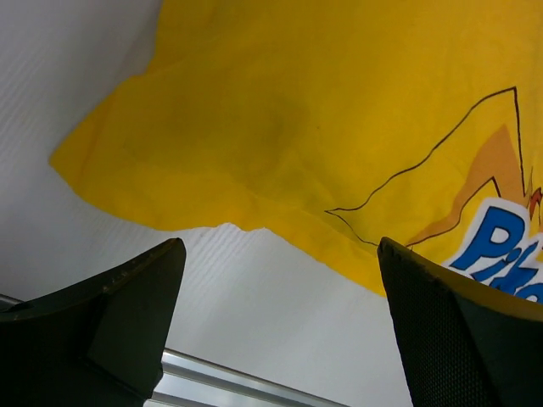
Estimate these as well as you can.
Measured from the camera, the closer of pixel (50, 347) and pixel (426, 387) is pixel (50, 347).
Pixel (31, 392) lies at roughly 6.4 cm from the camera.
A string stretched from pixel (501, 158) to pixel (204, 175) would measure 22.3 cm.
